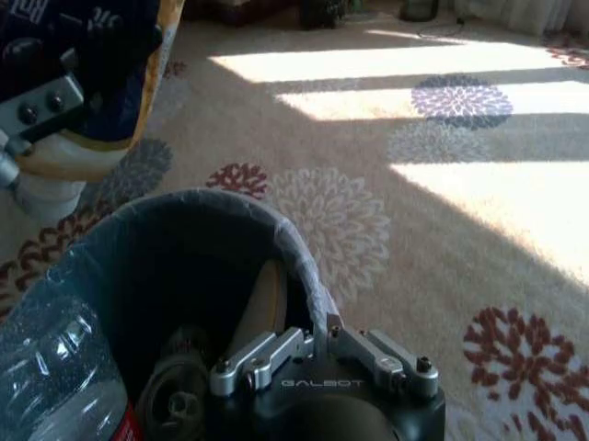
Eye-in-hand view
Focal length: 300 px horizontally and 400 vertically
Which is closer to the camera if you compare point x=523, y=412 and point x=199, y=22?
point x=523, y=412
Tell which is farther away: point x=456, y=34 or point x=197, y=152.
point x=456, y=34
camera to point x=440, y=28 distance pls
In metres, please.
1.69m
Estimate the distance between the camera and point x=228, y=103. In metres, please.
1.33m
How far do you reckon point x=491, y=252 is from point x=523, y=412? In metres, please.
0.30m
Where along the depth axis is point x=491, y=252, counting from the camera? In metres, please.
0.73m
Give the 3D distance separating point x=456, y=34 and point x=199, y=22. In metres, please.
1.68m
